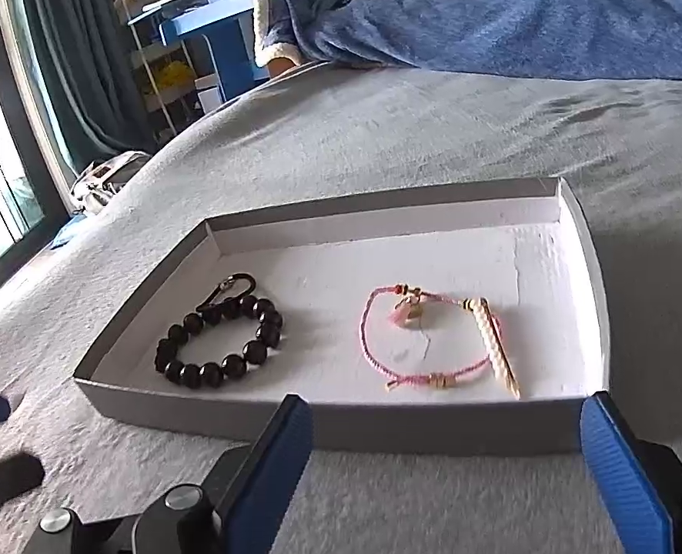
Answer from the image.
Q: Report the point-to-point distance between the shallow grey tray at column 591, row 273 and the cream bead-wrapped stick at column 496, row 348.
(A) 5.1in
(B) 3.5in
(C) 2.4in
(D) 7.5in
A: (C)
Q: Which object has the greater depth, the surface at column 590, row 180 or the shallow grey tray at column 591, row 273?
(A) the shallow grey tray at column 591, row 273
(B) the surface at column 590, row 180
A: (B)
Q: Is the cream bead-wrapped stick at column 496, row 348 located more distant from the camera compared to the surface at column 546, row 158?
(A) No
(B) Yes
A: (A)
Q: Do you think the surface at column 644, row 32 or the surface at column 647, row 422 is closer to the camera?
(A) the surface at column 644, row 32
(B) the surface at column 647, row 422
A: (B)
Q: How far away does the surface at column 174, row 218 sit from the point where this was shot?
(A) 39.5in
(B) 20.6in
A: (B)
